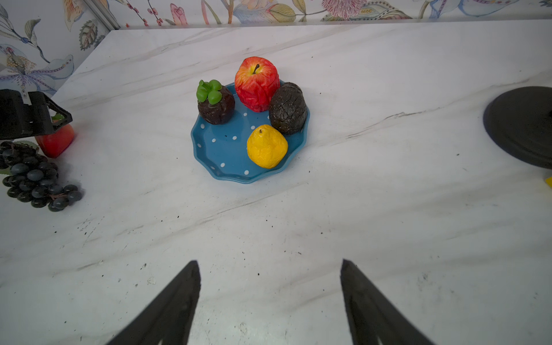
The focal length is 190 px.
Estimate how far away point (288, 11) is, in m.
0.46
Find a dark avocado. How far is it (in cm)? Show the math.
Position in the image: (288, 107)
Endpoints: (280, 87), (294, 133)
Apparent size = √((294 − 280)² + (133 − 87)²) = 48 px
Physical size ≈ 6.5 cm
Distance from the camera = focal length × physical size ÷ apparent size = 190 × 6.5 ÷ 48 = 25.7 cm
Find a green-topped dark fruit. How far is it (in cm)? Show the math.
Position in the image: (215, 97)
Endpoints: (197, 102), (234, 101)
Apparent size = √((234 − 197)² + (102 − 101)²) = 37 px
Physical size ≈ 5.8 cm
Distance from the camera = focal length × physical size ÷ apparent size = 190 × 5.8 ÷ 37 = 29.8 cm
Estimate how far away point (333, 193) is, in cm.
26.8
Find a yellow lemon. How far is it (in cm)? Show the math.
Position in the image: (267, 143)
Endpoints: (254, 162), (278, 131)
Apparent size = √((278 − 254)² + (162 − 131)²) = 39 px
Physical size ≈ 5.1 cm
Distance from the camera = focal length × physical size ÷ apparent size = 190 × 5.1 ÷ 39 = 24.8 cm
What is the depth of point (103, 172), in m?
0.36
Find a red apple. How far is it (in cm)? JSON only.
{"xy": [257, 79], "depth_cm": 28.4}
